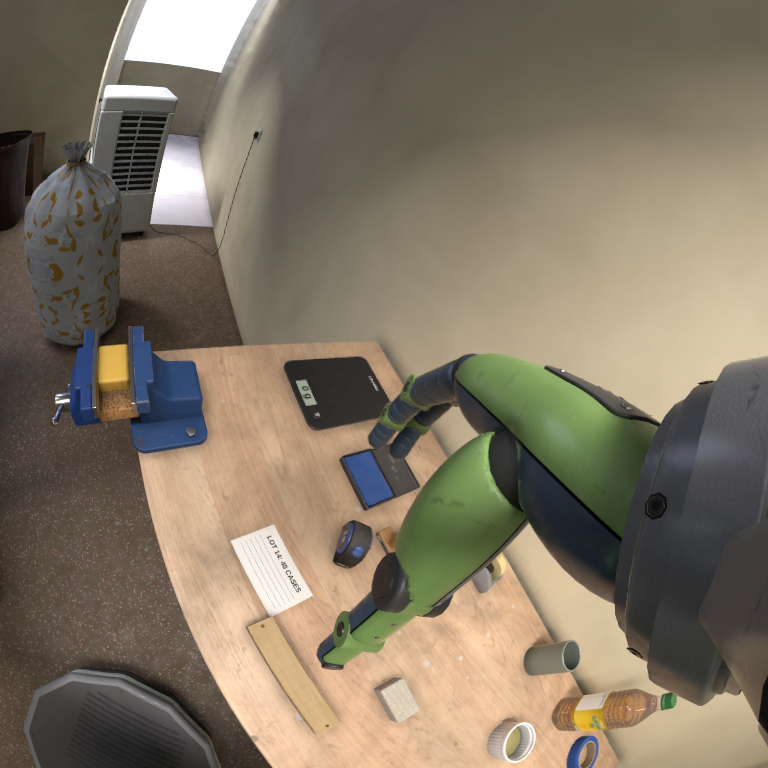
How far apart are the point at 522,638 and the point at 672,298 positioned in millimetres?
713

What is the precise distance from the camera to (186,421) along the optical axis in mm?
485

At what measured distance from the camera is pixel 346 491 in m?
0.580

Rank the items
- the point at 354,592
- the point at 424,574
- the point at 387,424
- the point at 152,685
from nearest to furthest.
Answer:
the point at 424,574, the point at 387,424, the point at 354,592, the point at 152,685

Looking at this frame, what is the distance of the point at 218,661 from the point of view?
29.8cm

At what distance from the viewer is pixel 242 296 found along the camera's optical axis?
5.803ft

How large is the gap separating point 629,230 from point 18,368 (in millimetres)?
2247

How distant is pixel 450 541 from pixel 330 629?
0.473 metres

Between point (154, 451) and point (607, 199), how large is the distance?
2.834 feet

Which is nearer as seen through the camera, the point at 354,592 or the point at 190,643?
the point at 354,592

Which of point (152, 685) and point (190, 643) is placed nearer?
point (152, 685)

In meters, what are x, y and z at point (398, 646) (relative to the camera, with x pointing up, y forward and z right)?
(-0.427, 0.429, 0.024)

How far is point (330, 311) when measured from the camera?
3.574ft

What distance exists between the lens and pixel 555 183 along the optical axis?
50.0 centimetres

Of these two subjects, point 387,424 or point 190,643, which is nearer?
point 387,424

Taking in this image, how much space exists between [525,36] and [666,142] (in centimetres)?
44.5

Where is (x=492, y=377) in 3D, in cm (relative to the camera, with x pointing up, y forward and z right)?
(0.2, 9.8, 3.3)

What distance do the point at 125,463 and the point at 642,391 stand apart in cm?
165.6

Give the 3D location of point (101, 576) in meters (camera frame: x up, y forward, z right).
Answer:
(-0.696, 0.761, -1.022)

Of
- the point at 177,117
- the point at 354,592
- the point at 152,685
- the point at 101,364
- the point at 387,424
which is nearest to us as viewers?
the point at 387,424

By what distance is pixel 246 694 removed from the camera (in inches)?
11.14

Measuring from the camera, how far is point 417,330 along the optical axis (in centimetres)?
81.2

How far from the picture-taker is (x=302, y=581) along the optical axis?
1.428ft
